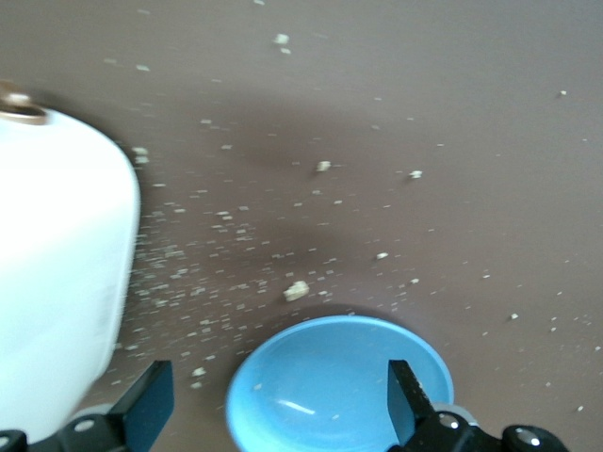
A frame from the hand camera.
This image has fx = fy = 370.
To be level with the boxy white toaster, the gripper must still advance 0.5 in.
The arm's lateral step to align the jaws with the boxy white toaster is 4.3 in left.
For the fingers to point right at the boxy white toaster, the wrist-cam view says move up.
